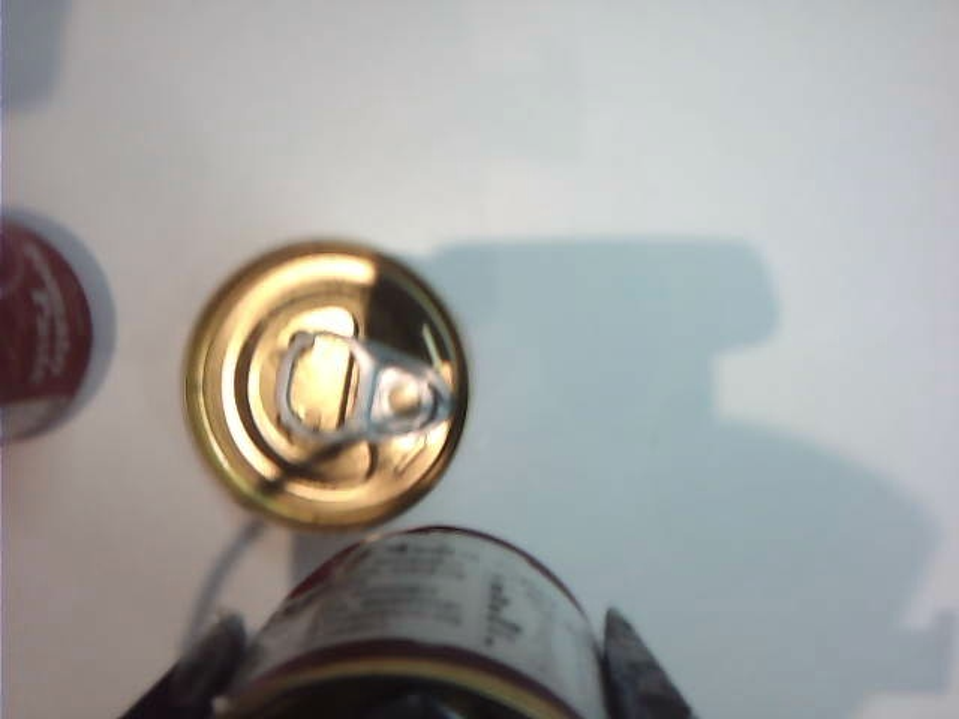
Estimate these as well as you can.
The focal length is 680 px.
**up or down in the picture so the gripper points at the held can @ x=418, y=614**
Up

